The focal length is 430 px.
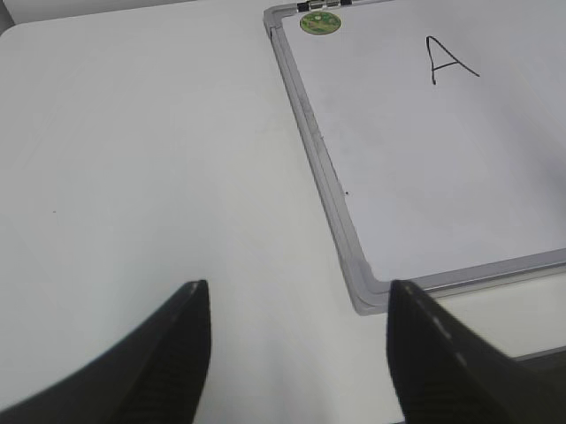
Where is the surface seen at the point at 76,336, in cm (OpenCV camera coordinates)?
(-16.3, 10.9, 34.6)

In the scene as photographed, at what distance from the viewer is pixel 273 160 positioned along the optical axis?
1.488 ft

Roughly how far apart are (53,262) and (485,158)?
1.385 feet

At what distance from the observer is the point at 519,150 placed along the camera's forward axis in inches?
17.64

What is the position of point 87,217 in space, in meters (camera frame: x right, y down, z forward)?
(-0.185, 0.019, 0.415)

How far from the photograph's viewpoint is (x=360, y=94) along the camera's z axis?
507 millimetres

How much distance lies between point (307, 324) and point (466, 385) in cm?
28.4

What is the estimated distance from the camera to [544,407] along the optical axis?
0.208ft

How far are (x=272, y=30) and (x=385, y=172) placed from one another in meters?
0.277

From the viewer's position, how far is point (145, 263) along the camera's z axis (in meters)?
0.384

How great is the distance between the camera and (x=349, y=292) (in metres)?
0.361

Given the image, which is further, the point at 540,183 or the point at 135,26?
the point at 135,26

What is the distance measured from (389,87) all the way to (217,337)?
34.3 centimetres

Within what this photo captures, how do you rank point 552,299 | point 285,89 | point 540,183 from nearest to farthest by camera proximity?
point 552,299
point 540,183
point 285,89

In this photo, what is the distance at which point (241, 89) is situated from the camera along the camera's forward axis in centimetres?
52.5

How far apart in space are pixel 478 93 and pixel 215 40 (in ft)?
1.110

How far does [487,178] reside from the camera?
1.401ft

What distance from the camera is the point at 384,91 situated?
1.674 feet

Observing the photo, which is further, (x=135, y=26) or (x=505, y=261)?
(x=135, y=26)

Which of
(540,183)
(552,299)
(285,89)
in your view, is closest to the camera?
(552,299)

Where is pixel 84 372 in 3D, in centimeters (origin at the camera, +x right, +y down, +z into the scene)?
(-3.4, 3.0, 7.6)

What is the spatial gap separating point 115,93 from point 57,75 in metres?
0.090
